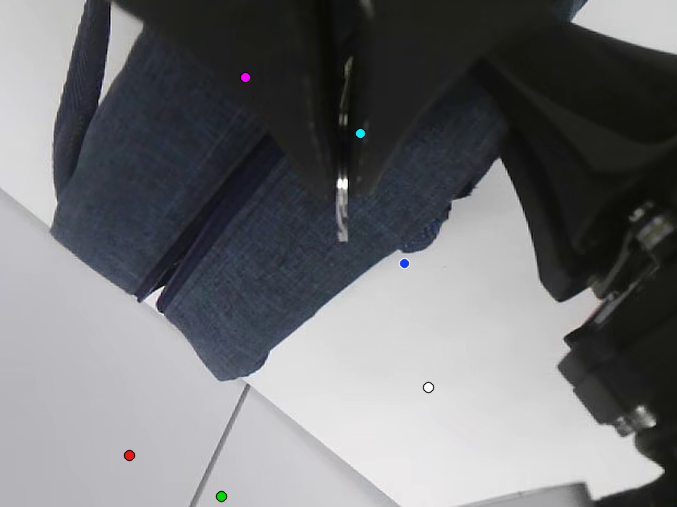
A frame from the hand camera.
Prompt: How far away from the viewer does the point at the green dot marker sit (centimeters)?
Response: 50.2

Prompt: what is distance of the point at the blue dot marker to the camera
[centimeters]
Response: 43.2

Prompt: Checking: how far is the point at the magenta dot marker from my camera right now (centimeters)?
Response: 7.5

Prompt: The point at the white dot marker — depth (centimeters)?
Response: 51.2

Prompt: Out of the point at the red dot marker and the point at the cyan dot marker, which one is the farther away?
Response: point at the red dot marker

